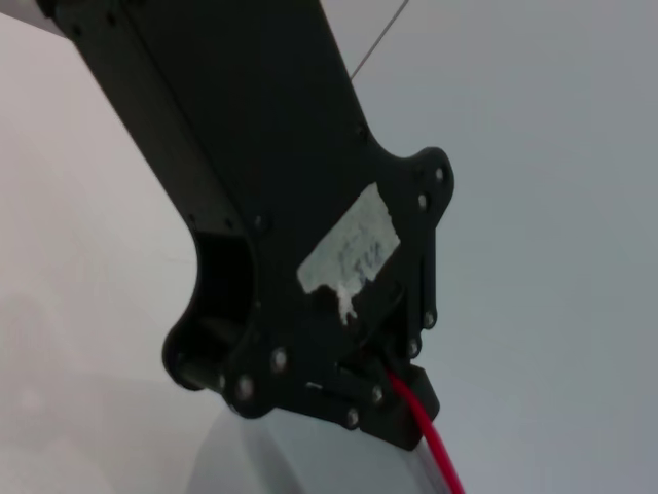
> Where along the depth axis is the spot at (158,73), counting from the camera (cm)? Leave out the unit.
8
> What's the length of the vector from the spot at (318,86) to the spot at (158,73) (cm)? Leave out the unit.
3
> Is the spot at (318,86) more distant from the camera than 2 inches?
Yes
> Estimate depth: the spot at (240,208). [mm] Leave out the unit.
92
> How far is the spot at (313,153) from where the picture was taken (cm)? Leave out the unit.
10
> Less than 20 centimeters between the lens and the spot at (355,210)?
Yes
